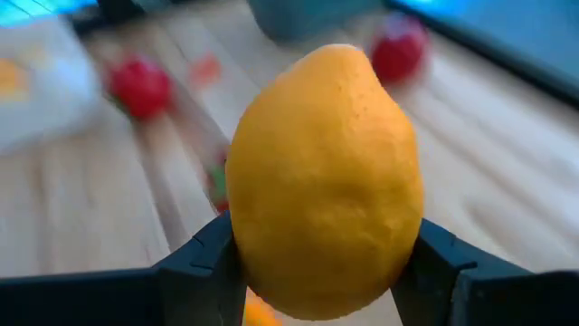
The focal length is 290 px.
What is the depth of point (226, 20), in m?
0.471
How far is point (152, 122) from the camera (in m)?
0.334
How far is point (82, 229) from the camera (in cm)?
25.5
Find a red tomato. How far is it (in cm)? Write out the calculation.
Position in the image: (139, 85)
Opposite edges: (121, 103), (163, 69)
Size in pixels = sqrt((163 - 121)^2 + (103 - 69)^2) = 54 px
Real size: about 5.7 cm
Depth = focal length * real size / size in pixels = 290 * 5.7 / 54 = 30.6 cm
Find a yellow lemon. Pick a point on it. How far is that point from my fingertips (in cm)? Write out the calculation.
Where the fingertips would meet: pixel (323, 214), depth: about 10.9 cm
Yellow lemon: pixel (324, 180), depth: about 6.0 cm
Ahead = object depth - fingertip depth = 6.0 - 10.9 = -4.9 cm
Right of the fingertips: about -0.4 cm
Down from the fingertips: about -1.5 cm
Total distance = sqrt(ahead^2 + right^2 + down^2) = sqrt((-4.9)^2 + (-0.4)^2 + (-1.5)^2) = 5.1 cm
